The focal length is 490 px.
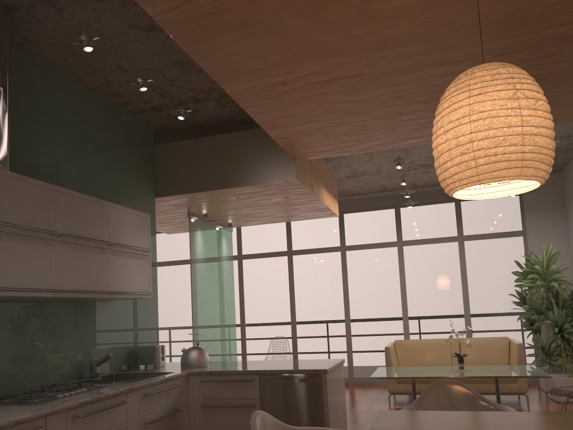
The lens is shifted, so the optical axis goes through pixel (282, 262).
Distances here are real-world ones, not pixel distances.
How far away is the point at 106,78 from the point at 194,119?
114 centimetres

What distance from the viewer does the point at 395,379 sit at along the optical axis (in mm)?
6830

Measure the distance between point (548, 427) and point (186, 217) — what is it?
16.5 feet

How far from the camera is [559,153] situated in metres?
7.05

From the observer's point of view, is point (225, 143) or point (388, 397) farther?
point (388, 397)

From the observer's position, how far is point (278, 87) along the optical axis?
3168 millimetres

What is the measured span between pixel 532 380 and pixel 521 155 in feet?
24.6

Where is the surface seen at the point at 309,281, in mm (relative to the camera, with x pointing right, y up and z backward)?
(489, -342, -9208)

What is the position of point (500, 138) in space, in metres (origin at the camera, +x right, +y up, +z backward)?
(0.71, 0.41, -1.62)

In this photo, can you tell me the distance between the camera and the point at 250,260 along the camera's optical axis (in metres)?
9.58

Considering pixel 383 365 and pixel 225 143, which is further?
pixel 383 365

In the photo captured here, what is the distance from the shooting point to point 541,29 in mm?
2649

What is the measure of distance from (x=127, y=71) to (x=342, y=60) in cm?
208

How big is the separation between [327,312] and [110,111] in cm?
558

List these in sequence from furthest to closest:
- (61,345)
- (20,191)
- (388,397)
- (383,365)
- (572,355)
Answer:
(383,365) → (388,397) → (572,355) → (61,345) → (20,191)

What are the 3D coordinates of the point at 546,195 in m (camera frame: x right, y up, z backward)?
(4.34, 1.12, -8.14)

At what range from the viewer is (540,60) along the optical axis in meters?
2.99

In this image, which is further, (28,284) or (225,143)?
(225,143)

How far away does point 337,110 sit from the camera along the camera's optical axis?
11.8ft

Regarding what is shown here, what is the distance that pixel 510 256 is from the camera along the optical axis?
27.0 feet

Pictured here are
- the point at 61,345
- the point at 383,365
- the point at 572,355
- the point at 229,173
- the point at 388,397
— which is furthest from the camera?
the point at 383,365

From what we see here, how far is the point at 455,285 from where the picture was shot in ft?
27.7

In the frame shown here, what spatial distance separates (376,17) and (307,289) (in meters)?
6.96
